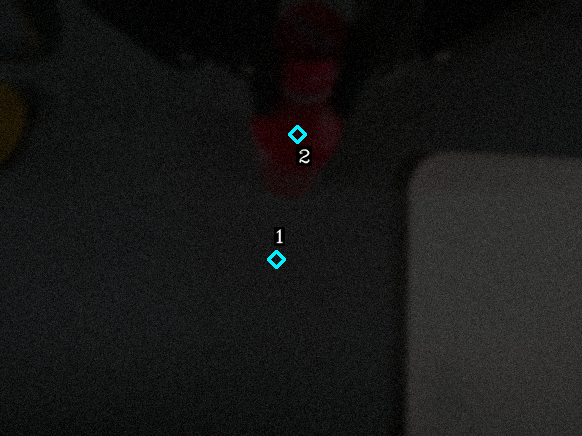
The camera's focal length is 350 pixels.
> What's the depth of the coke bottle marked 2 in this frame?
The depth is 16.2 centimeters.
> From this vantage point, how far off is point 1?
Approximately 29.3 centimeters.
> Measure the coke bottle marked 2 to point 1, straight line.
Somewhere around 15.0 centimeters.
